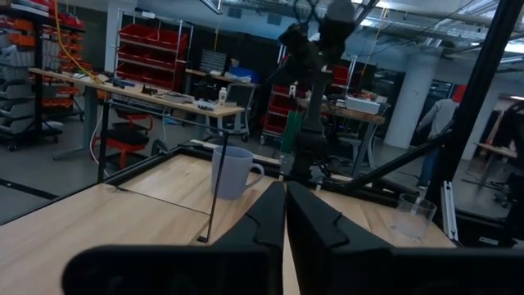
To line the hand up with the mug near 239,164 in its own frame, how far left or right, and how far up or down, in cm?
left 6.2 centimetres / down 15.8 centimetres
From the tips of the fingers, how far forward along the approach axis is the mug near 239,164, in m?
about 0.405 metres
